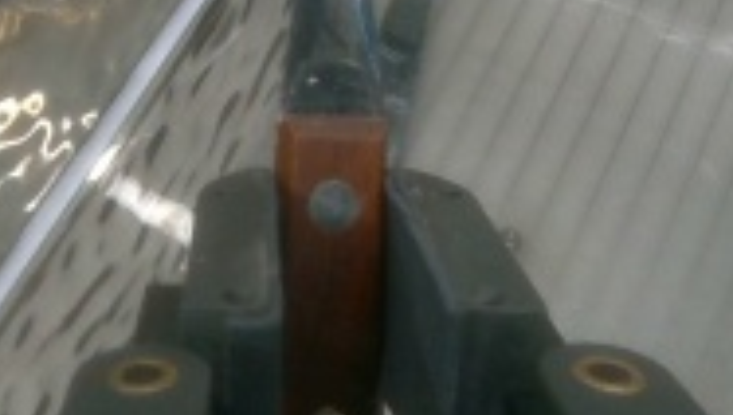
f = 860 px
what is distance of the spot at pixel column 731, row 41 to the camera
Roughly is fine. Spell it out.
Answer: Twenty-six centimetres
For this image, determine the depth of the spot at pixel column 21, row 127. Roughly is fine. Spell it out.
Answer: Twenty centimetres
Give me the range from the camera to the spot at pixel column 217, row 236. Roughly is fine. Spell it out.
Answer: Eight centimetres
